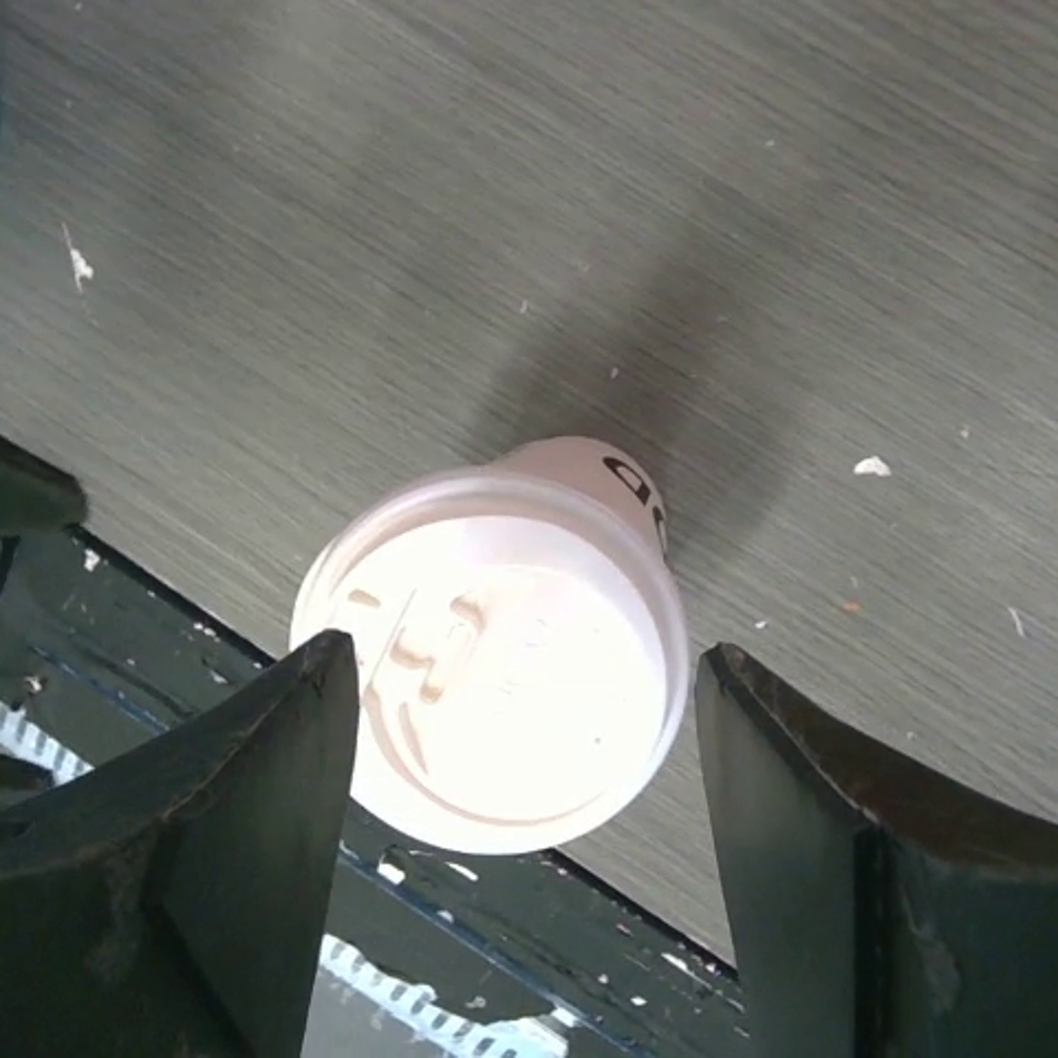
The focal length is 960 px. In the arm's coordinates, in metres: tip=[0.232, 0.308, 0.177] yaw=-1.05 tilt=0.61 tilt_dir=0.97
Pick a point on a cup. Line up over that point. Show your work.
Cup: at (494, 585)
Spot straight below the gripper: (606, 543)
Gap right in the image ~ -0.021 m
Gap up in the image ~ -0.009 m
Image right, in the arm's axes = (cos(yaw), sin(yaw)) = (cos(-1.05), sin(-1.05)) = (0.498, -0.867)
Image up, in the arm's axes = (-sin(yaw), cos(yaw)) = (0.867, 0.498)
Move = gap right * image right + gap up * image up = -0.021 * (0.498, -0.867) + (-0.009) * (0.867, 0.498) = (-0.018, 0.014) m
New position = tip + move = (0.232, 0.308) + (-0.018, 0.014) = (0.214, 0.322) m
Distance to move = sqrt((-0.018)**2 + 0.014**2) = 0.023 m
Already lined up (within 0.02 m)? 0.023 >= 0.02, so no
